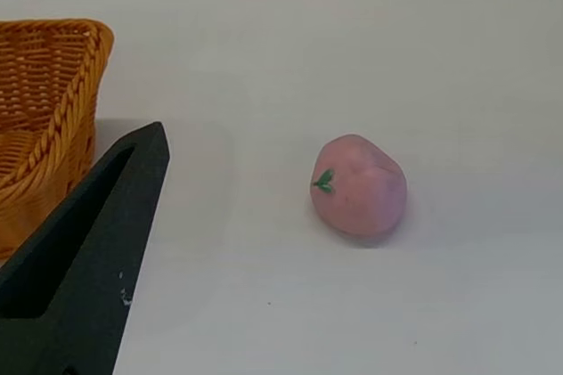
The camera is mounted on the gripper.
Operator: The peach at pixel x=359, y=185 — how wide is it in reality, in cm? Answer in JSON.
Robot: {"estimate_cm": 5.6}
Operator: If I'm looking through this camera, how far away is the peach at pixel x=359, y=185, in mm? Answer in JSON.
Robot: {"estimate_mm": 308}
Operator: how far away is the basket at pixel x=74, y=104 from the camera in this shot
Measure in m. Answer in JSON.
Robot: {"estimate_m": 0.329}
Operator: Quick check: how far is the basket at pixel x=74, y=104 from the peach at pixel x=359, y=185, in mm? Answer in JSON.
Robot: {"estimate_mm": 170}
